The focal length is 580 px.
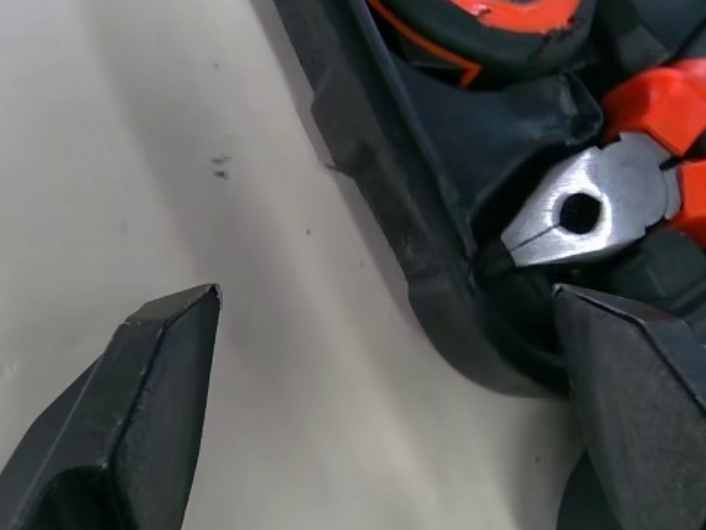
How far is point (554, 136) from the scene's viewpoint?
11.4 cm

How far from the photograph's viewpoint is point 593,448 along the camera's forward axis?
0.09 metres

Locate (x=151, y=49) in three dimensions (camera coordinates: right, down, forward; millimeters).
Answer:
(-41, -44, 118)

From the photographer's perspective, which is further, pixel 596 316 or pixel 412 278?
pixel 412 278

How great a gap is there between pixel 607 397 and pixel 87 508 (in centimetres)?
7.1

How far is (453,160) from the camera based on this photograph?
10.7 centimetres

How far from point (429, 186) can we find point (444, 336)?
0.102 ft

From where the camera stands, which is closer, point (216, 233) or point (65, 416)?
point (65, 416)

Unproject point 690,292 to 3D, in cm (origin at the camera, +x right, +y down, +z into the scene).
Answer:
(6.8, 0.6, 11.8)

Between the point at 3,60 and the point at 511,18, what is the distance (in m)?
0.10

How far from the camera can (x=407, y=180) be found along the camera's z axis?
10.4cm

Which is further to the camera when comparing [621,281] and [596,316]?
[621,281]

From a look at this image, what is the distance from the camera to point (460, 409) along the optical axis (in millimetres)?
125

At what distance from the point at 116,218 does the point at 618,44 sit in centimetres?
11.1

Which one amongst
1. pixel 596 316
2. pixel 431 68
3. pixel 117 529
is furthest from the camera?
pixel 431 68

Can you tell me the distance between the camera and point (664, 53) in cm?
12.5

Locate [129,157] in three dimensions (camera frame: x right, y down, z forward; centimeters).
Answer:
(-4.4, -2.1, 11.2)

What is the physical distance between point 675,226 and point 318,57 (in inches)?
3.14

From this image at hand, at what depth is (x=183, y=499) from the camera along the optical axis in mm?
78

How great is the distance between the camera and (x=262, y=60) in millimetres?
126

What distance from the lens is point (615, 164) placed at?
11.4cm

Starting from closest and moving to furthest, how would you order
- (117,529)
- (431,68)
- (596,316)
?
(117,529) < (596,316) < (431,68)
